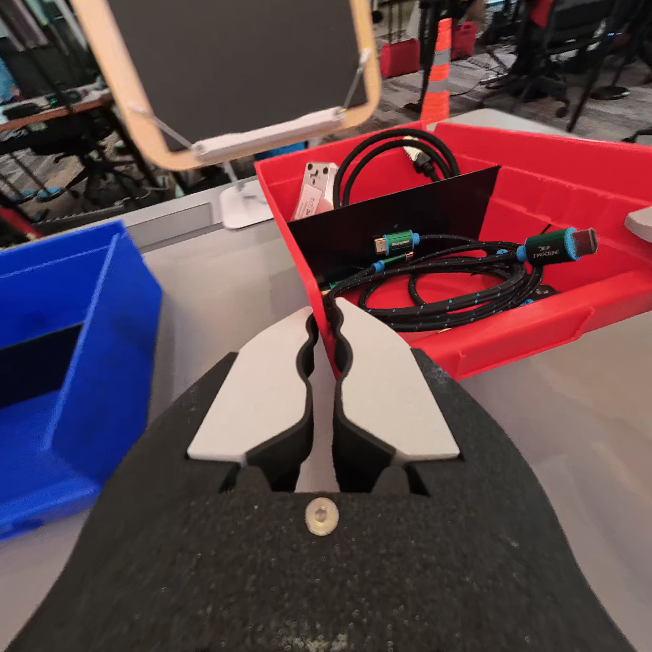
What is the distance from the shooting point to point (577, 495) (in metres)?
0.193

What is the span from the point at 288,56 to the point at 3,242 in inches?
52.59

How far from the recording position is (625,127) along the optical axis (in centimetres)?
187.5

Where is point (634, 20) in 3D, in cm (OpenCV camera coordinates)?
(249.7, -247.5, 221.6)

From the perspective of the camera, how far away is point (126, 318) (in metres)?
0.279

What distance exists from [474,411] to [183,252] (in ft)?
1.605

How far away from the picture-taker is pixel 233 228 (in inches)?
18.76

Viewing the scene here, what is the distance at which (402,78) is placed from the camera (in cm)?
338.1

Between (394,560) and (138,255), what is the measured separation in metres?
0.410

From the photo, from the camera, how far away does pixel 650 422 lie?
8.40 inches

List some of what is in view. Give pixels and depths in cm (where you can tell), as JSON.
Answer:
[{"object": "stand", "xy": [229, 70], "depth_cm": 34.5}, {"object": "black divider", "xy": [388, 218], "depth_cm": 24.0}, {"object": "red bin", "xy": [494, 352], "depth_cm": 14.6}, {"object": "silver switch", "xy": [315, 192], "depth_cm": 30.6}, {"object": "blue bin", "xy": [70, 352]}, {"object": "plain black cable", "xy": [395, 141]}]

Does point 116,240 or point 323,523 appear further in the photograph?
point 116,240

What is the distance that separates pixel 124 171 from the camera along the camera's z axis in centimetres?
249.7

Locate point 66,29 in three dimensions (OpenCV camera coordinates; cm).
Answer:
(-299.2, -341.4, 315.2)

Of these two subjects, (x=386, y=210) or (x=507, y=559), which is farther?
(x=386, y=210)

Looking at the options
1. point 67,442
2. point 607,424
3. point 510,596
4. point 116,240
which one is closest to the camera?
point 510,596

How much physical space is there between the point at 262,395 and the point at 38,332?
0.490 metres

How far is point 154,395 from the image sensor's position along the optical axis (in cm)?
29.2
